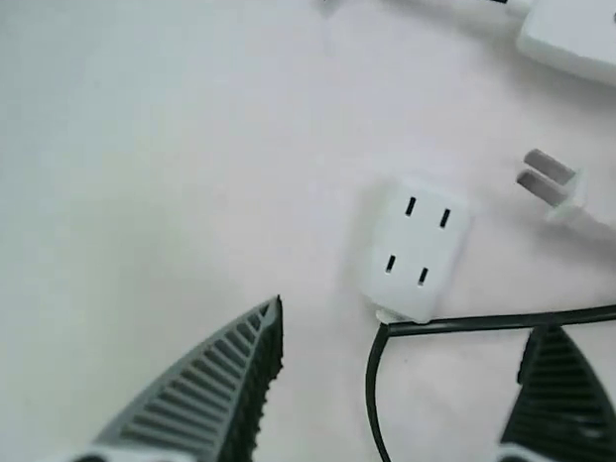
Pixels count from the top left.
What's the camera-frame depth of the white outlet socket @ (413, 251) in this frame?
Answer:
Its depth is about 16.6cm.
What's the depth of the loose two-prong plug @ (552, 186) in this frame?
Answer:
Its depth is about 14.4cm.
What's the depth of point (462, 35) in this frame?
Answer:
Its depth is about 16.2cm.
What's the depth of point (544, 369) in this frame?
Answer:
Its depth is about 9.7cm.
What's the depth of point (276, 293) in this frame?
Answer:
Its depth is about 19.9cm.
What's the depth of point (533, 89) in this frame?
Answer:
Its depth is about 15.8cm.
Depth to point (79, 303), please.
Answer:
Its depth is about 23.4cm.
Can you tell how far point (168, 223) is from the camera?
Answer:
It's about 21.1cm away.
